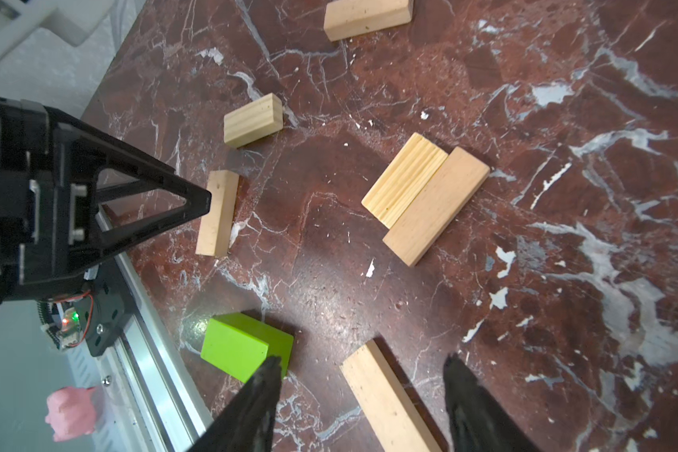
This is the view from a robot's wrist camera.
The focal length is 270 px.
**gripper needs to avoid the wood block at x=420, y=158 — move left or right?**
left

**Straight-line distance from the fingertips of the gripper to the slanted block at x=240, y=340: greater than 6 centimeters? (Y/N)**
Y

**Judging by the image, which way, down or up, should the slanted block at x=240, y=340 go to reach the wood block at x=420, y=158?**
up

